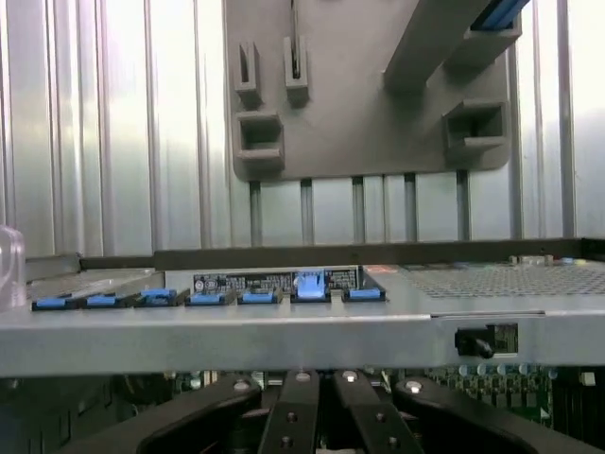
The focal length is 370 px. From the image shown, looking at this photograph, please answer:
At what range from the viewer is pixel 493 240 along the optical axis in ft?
0.882

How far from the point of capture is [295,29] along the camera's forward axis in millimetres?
260

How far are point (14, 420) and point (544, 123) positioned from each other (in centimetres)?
36.4

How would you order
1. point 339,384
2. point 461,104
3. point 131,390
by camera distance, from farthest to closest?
point 461,104 > point 131,390 > point 339,384

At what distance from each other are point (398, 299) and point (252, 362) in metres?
0.061

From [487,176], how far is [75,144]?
323mm

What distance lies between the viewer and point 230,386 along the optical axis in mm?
102

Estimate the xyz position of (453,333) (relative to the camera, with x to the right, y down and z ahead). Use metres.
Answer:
(0.048, 0.032, 0.117)

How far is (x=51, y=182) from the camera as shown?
29.1cm

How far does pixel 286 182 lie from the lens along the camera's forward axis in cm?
28.8

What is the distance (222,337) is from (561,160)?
0.290m

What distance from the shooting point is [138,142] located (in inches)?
11.47

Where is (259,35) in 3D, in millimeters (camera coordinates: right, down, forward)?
(-32, -150, 282)

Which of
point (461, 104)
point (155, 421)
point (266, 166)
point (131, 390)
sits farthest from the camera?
point (266, 166)

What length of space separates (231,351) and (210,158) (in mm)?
202

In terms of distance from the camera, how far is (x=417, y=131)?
0.281 m

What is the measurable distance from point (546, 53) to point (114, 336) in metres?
0.343

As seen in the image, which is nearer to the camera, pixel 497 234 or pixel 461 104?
pixel 461 104

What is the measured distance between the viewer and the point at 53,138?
29.2 cm

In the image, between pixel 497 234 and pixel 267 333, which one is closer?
pixel 267 333

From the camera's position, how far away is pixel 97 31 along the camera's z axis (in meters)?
0.293

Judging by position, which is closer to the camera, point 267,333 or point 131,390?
point 267,333

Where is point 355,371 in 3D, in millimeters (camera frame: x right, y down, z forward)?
(17, 44, 117)
